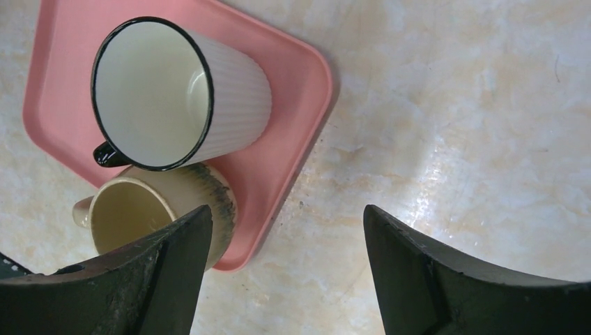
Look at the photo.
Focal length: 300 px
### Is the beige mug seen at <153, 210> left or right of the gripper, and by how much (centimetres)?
Left: 11.3cm

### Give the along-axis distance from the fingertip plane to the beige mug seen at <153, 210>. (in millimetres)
Approx. 53mm

